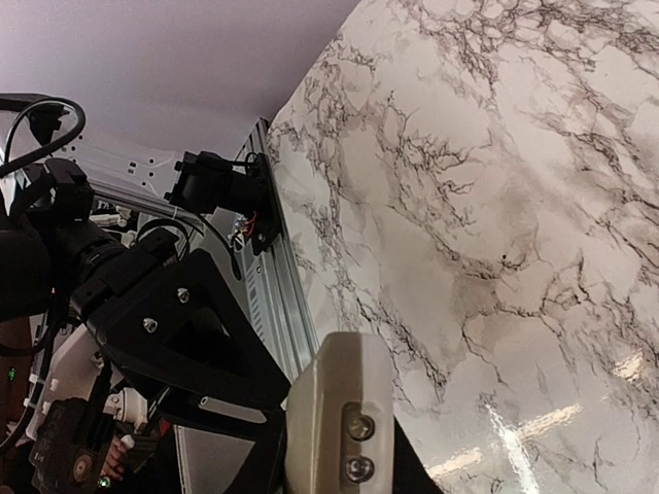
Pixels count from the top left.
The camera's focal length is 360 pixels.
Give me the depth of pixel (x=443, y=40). 318 millimetres
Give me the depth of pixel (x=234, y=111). 662 millimetres
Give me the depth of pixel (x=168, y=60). 546 millimetres
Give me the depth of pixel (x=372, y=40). 429 millimetres
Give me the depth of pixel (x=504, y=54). 253 millimetres
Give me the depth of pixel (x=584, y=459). 139 millimetres
